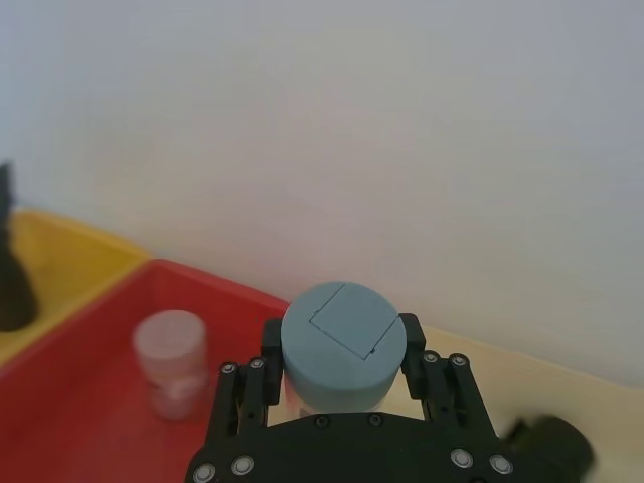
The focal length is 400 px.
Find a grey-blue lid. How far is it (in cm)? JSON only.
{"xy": [337, 343], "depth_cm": 15.1}
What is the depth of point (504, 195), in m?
0.316
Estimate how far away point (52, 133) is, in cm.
47.2
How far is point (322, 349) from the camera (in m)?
0.150
